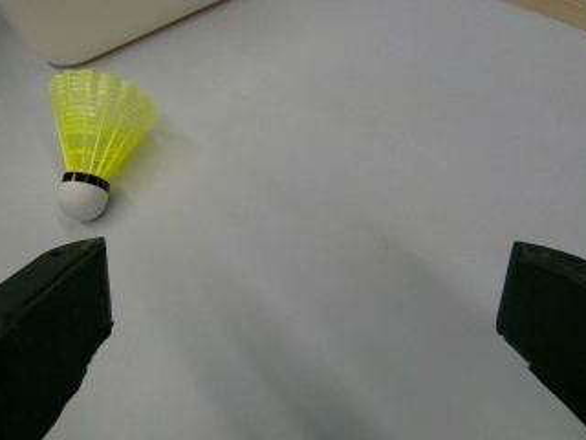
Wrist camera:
<question>Do you think the surface at (471, 406) or the shuttlecock seen at (96, 138) is closer to the camera?</question>
<answer>The surface at (471, 406) is closer to the camera.</answer>
<question>Could you work out the distance between the shuttlecock seen at (96, 138) and the surface at (528, 132)?</question>
<answer>26.7 cm or so.</answer>
<question>Quick one: depth of the surface at (528, 132)?</question>
<answer>About 26.4 cm.</answer>
<question>The surface at (85, 109) from the surface at (412, 76), distance?</question>
<answer>About 22.7 cm, straight-line.</answer>
<question>Compare the depth of the surface at (173, 347) and the surface at (412, 76). Which is farther?</question>
<answer>The surface at (412, 76) is more distant.</answer>
<question>How far from the camera would you say the surface at (85, 109) is?</question>
<answer>The surface at (85, 109) sits about 21.9 cm away.</answer>
<question>Say the depth of the surface at (493, 241).</question>
<answer>21.9 cm.</answer>
